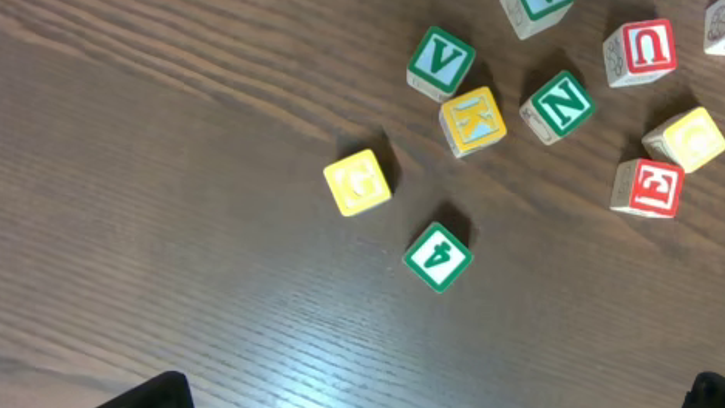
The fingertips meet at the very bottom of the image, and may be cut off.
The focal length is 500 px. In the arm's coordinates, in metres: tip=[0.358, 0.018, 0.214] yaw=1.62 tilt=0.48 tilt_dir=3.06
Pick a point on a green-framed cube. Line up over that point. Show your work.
Green-framed cube: at (439, 257)
Where the gripper would land: (408, 283)
Error right in the image ≈ 0.017 m
Error up in the image ≈ 0.018 m
Image right, in the arm's axes = (cos(yaw), sin(yaw)) = (cos(1.62), sin(1.62)) = (-0.049, 0.999)
Image up, in the arm's axes = (-sin(yaw), cos(yaw)) = (-0.999, -0.049)
Move = error right * image right + error up * image up = 0.017 * (-0.049, 0.999) + 0.018 * (-0.999, -0.049) = (-0.019, 0.016) m
New position = tip + move = (0.358, 0.018) + (-0.019, 0.016) = (0.339, 0.034) m
Length of the move = sqrt((-0.019)^2 + 0.016^2) = 0.025 m
Lined up before the move (within 0.02 m)? 0.025 >= 0.02, so no
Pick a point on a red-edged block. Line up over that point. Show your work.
Red-edged block: at (650, 180)
Where the gripper would land: (408, 283)
Error right in the image ≈ 0.139 m
Error up in the image ≈ 0.064 m
Image right, in the arm's axes = (cos(yaw), sin(yaw)) = (cos(1.62), sin(1.62)) = (-0.049, 0.999)
Image up, in the arm's axes = (-sin(yaw), cos(yaw)) = (-0.999, -0.049)
Move = error right * image right + error up * image up = 0.139 * (-0.049, 0.999) + 0.064 * (-0.999, -0.049) = (-0.071, 0.136) m
New position = tip + move = (0.358, 0.018) + (-0.071, 0.136) = (0.287, 0.154) m
Length of the move = sqrt((-0.071)^2 + 0.136^2) = 0.153 m
Lined up before the move (within 0.02 m)? 0.153 >= 0.02, so no
